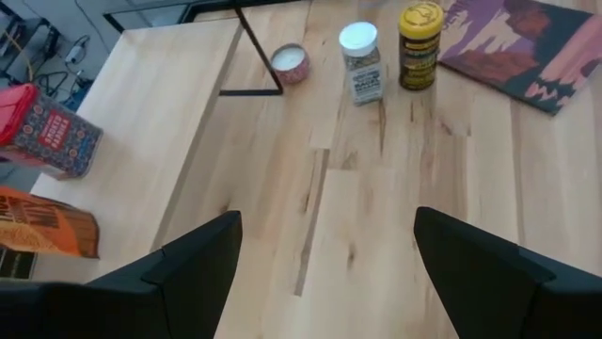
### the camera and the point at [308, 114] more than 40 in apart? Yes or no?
no

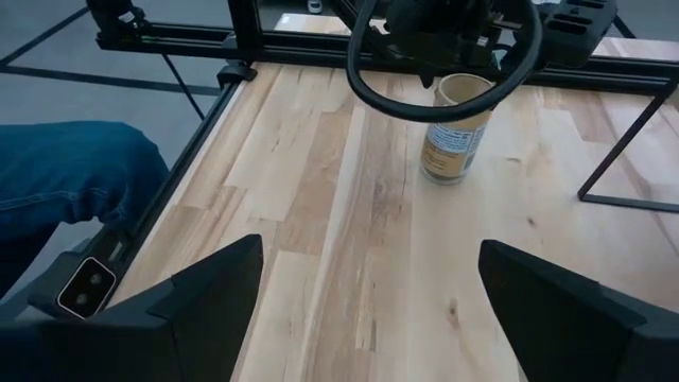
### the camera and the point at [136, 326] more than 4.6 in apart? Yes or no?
no

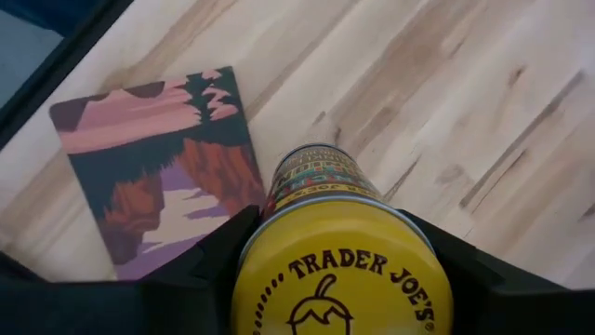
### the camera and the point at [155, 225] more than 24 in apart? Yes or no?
no

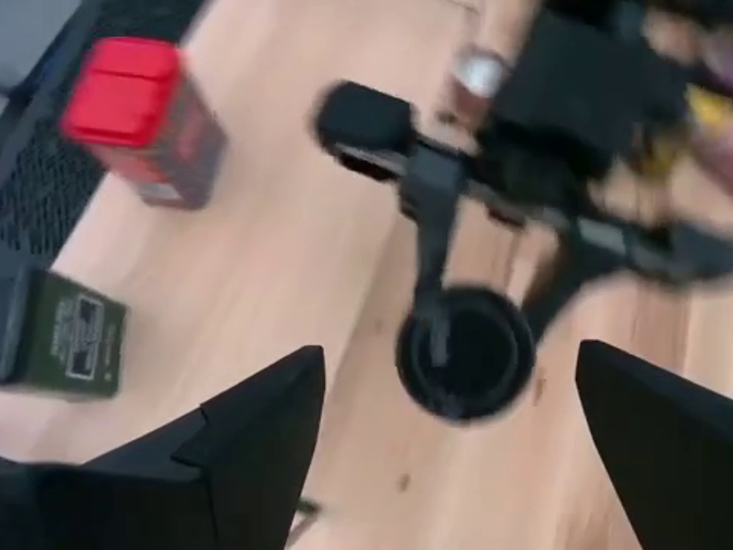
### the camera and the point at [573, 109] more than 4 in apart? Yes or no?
yes

